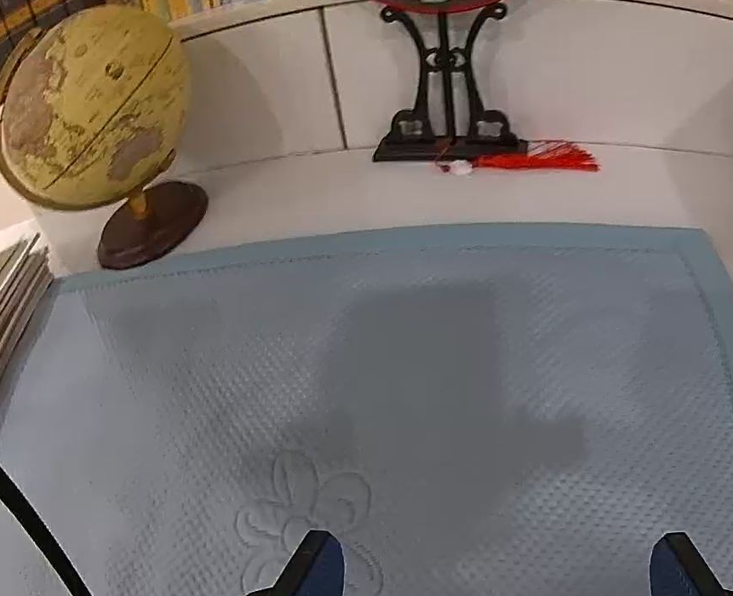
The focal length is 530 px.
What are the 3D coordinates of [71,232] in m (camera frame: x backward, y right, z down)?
(-0.611, -0.390, -0.103)

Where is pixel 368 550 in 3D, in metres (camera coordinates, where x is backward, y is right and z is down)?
(-0.264, -0.003, 0.136)

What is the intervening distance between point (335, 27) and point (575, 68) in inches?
9.33

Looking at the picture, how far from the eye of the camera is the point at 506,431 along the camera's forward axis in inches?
11.64

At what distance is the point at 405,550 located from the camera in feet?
0.85

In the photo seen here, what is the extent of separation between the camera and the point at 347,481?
0.29 metres

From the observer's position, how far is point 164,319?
43.0 centimetres

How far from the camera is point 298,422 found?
1.086 ft

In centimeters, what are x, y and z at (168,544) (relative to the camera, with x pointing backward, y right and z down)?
(-29.1, -13.3, 14.5)

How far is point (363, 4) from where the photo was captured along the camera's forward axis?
1.489ft

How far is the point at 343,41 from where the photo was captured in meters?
0.49

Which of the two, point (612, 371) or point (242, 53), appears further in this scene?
point (242, 53)

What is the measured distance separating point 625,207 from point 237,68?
0.41 meters

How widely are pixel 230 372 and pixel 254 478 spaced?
0.09 meters

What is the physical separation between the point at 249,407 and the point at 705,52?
0.52m

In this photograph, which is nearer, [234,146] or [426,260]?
[426,260]

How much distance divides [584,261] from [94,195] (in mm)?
430

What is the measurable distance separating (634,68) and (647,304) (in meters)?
0.27

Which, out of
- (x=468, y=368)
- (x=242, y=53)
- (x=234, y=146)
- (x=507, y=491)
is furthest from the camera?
(x=234, y=146)

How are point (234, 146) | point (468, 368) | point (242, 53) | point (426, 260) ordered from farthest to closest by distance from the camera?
point (234, 146) → point (242, 53) → point (426, 260) → point (468, 368)

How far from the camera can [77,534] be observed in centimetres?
30.9

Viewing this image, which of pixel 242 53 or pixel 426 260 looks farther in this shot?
pixel 242 53

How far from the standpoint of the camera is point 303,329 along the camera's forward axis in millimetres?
386
